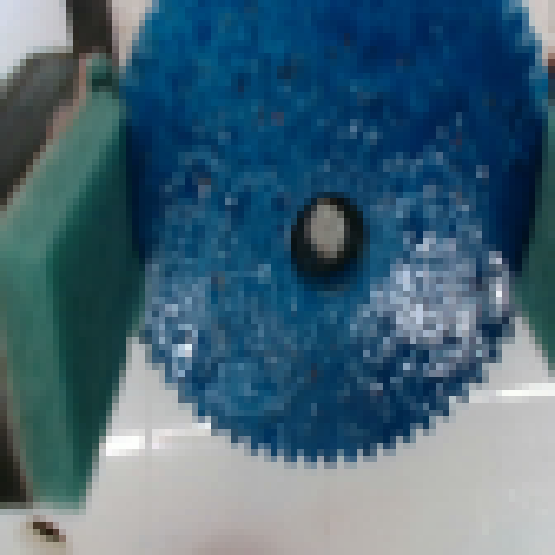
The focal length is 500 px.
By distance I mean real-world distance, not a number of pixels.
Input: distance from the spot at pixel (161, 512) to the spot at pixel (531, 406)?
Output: 28 cm
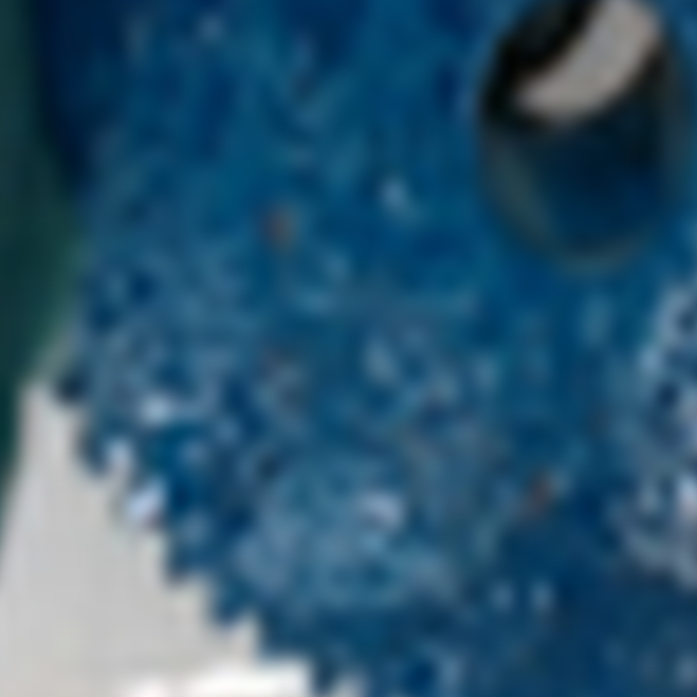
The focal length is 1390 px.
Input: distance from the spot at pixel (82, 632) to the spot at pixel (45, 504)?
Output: 4 cm
